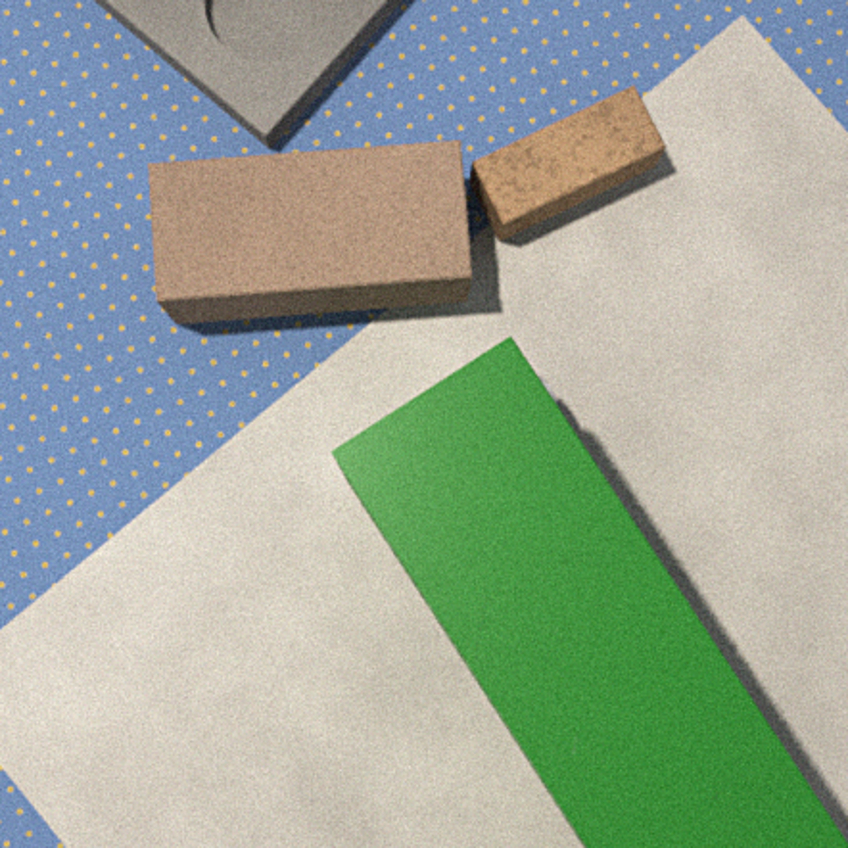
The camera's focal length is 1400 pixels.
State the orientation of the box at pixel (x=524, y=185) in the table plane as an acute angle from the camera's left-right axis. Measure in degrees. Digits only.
26
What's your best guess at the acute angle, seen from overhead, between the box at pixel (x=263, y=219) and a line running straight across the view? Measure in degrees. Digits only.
5
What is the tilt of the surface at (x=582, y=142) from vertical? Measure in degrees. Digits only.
90
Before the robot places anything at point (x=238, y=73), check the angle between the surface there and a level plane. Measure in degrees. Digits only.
0
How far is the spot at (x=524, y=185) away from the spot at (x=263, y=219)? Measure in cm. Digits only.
9.1
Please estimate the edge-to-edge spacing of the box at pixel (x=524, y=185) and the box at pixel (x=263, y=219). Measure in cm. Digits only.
0.4
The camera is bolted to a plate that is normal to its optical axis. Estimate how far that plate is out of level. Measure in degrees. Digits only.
7
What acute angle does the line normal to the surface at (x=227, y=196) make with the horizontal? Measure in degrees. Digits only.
90
